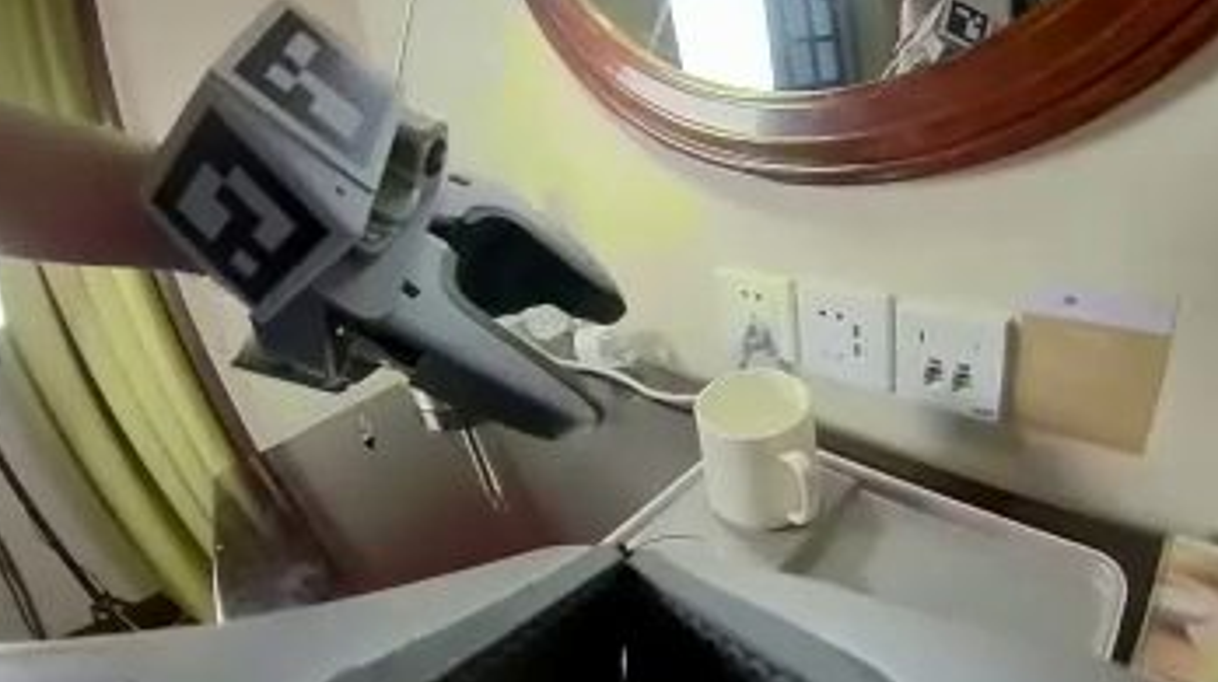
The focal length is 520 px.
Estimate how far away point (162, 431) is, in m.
0.986
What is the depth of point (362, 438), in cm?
63.8
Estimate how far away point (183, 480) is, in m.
1.032
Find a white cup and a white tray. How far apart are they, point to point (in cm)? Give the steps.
White cup: pixel (750, 417), depth ≈ 35.4 cm
White tray: pixel (883, 536), depth ≈ 32.9 cm
Offset in the image plane ≈ 12.9 cm
Depth offset = 35.4 − 32.9 = 2.5 cm
Straight-line distance = √(offset in the image plane² + depth offset²) = √(12.9² + 2.5²) = 13.1 cm
